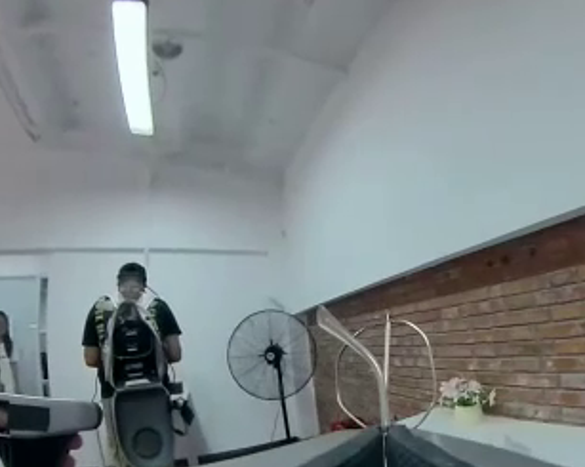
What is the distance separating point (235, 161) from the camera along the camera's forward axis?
10.949 ft

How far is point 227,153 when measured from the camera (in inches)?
126.46

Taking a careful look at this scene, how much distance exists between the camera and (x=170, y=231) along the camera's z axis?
300.8 centimetres

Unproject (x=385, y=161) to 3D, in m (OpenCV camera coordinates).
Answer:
(0.471, -0.394, 1.464)

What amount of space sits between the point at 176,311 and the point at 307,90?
2279mm

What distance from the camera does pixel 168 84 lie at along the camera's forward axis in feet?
7.71

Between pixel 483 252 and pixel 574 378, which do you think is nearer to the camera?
pixel 574 378

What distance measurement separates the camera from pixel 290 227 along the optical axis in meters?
3.06

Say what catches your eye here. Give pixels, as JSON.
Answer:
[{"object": "thin wire-framed glasses", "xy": [385, 363]}]

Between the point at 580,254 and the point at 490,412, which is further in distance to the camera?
the point at 490,412

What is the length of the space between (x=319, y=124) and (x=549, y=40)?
2.00 m

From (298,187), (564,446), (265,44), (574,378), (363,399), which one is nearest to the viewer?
(564,446)

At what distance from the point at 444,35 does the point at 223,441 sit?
3.45 m

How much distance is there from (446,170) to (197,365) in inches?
104.94

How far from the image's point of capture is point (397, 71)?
4.715 ft

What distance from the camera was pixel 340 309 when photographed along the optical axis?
2.20 m

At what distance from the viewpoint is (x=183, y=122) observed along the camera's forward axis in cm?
277.0

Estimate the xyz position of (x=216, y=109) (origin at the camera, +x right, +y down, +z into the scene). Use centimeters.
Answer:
(-70.5, -109.1, 262.7)
